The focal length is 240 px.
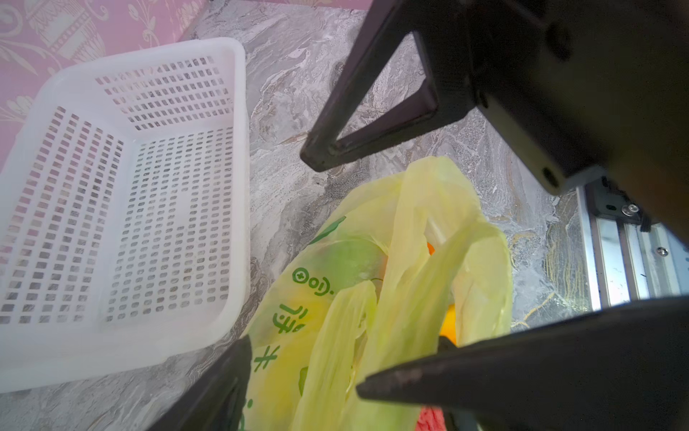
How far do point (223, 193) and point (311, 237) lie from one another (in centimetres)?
14.7

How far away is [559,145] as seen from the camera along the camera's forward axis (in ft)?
0.253

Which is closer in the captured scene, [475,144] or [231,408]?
[231,408]

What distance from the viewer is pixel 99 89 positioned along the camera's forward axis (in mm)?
337

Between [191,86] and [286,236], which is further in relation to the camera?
[191,86]

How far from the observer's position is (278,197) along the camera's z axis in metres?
0.347

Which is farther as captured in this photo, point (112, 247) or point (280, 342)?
point (112, 247)

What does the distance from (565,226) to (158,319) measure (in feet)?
1.676

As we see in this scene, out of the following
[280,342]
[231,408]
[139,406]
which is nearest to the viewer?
[231,408]

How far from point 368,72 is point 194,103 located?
1.272 feet

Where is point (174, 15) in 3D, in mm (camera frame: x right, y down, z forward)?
(-350, -384, 507)

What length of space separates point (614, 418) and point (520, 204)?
13.40 inches

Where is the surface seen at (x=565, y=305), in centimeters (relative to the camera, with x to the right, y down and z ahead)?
(25.0, 9.9, 27.0)

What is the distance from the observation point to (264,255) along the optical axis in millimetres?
315

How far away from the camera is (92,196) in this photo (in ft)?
1.066

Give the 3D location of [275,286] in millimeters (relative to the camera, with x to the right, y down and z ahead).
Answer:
(-56, 59, 204)

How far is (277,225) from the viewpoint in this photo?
0.330 metres

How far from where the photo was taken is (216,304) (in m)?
0.293

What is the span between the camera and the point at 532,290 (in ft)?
0.910

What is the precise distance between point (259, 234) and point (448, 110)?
0.915ft

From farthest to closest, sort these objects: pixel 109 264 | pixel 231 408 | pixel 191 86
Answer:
1. pixel 191 86
2. pixel 109 264
3. pixel 231 408

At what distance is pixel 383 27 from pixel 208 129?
1.314ft

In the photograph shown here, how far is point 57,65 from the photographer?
1.156ft
